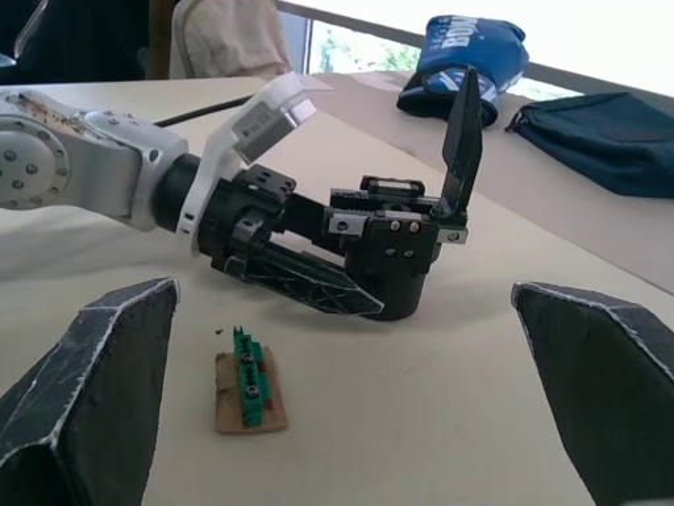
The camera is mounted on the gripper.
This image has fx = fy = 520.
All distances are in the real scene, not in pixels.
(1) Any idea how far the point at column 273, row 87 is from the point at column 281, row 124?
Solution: 19mm
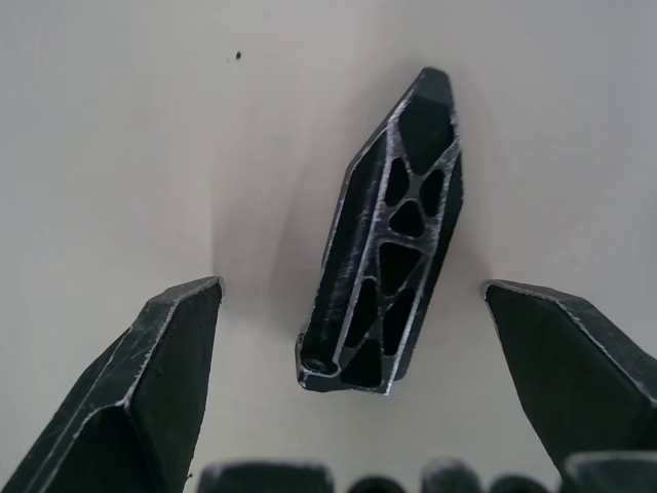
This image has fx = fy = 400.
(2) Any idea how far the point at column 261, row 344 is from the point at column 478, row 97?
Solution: 82mm
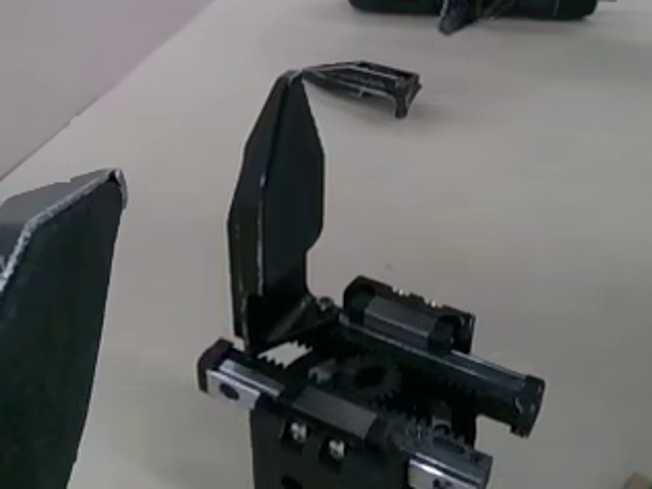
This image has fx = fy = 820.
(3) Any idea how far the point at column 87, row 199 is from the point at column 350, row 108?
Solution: 365mm
